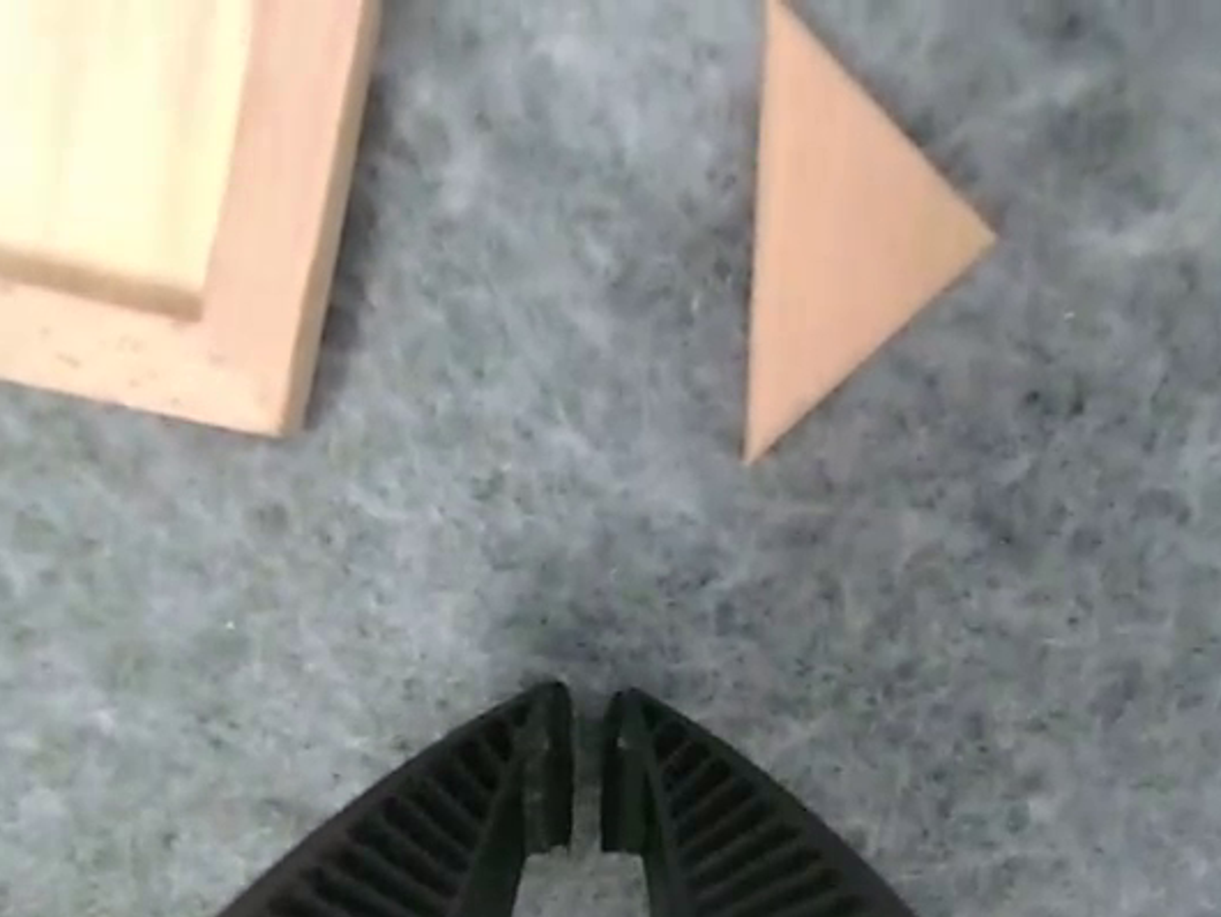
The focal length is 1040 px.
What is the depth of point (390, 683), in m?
0.120
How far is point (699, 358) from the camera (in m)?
0.119
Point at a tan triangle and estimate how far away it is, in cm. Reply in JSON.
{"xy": [844, 220], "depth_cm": 10.9}
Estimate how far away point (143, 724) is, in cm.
11.7
